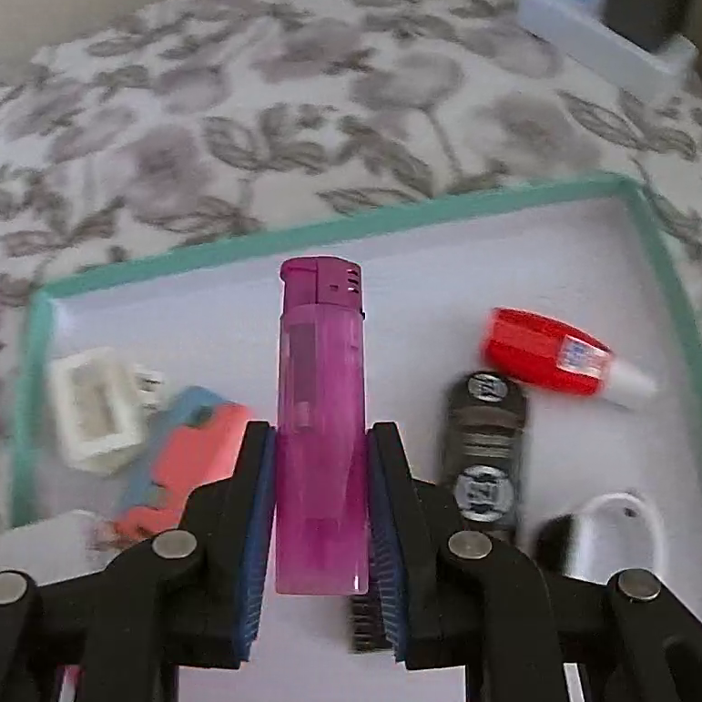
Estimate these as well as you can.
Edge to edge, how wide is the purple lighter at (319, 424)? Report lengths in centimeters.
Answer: 2.0 cm.
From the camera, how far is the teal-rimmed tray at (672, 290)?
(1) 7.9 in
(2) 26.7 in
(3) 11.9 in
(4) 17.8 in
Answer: (1)
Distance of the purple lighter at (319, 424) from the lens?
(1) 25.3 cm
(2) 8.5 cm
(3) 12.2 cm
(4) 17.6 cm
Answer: (3)
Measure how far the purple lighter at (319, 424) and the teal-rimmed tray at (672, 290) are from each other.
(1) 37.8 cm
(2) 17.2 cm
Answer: (2)
